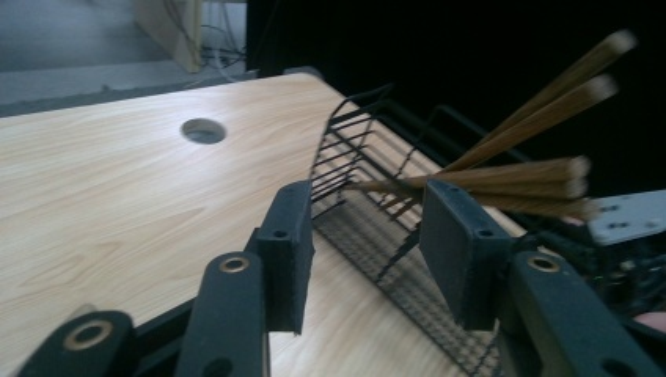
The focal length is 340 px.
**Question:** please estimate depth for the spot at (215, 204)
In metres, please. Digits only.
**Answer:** 0.323

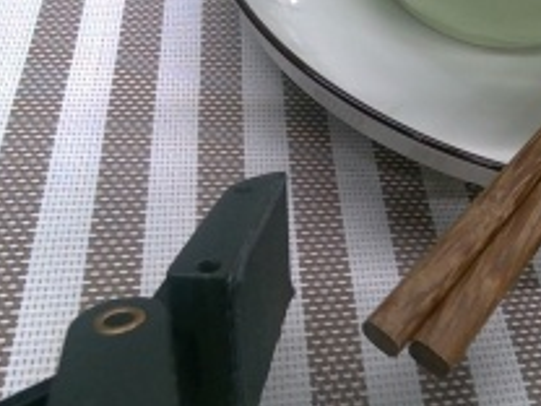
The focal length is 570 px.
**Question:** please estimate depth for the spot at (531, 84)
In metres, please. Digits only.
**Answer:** 0.155

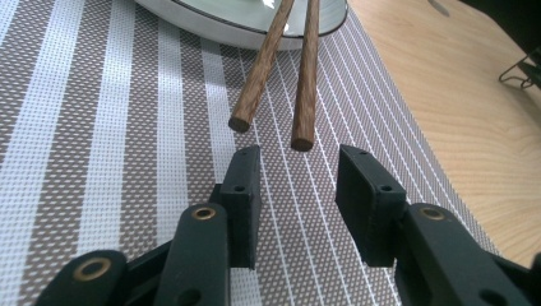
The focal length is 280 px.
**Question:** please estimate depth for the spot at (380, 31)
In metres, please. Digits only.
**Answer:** 0.288

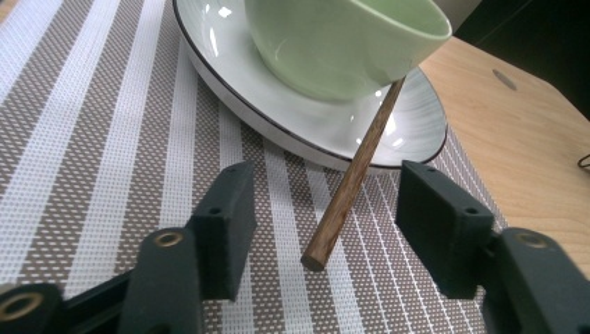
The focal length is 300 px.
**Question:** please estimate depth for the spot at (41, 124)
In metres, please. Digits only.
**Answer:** 0.112

